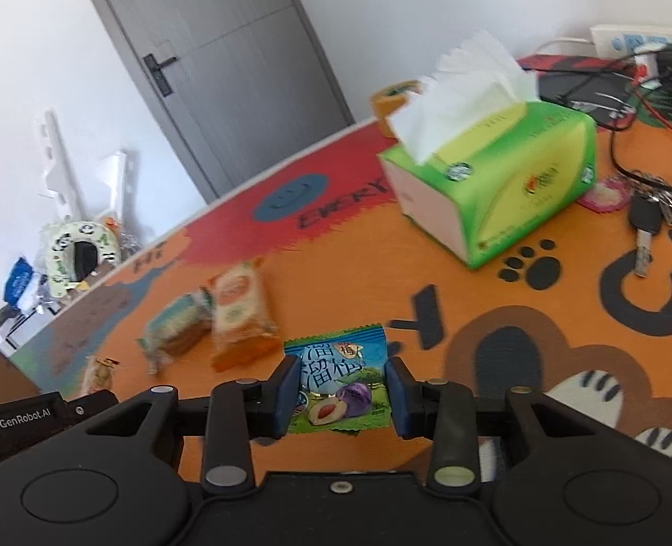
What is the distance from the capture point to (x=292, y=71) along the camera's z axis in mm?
1676

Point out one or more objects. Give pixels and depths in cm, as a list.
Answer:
- green tissue box [492, 179]: 19.8 cm

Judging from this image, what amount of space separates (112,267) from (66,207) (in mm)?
401

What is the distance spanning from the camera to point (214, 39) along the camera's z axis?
58.23 inches

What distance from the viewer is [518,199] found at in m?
0.21

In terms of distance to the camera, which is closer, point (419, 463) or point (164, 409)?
point (164, 409)

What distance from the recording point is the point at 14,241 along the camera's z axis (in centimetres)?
152.2

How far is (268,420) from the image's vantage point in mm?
93

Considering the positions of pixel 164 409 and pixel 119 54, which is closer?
pixel 164 409

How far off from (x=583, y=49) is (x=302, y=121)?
1524 millimetres

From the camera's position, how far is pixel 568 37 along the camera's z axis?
0.49m

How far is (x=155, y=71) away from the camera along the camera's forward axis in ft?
4.77

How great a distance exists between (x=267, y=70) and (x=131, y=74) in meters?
0.64

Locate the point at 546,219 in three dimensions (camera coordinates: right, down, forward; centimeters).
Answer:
(13.9, -3.5, 22.9)

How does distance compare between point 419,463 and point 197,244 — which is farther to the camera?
point 197,244

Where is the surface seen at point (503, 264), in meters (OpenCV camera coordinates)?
(0.103, -0.005, 0.224)

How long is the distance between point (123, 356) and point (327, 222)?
0.755ft

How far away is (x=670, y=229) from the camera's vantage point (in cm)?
17.9
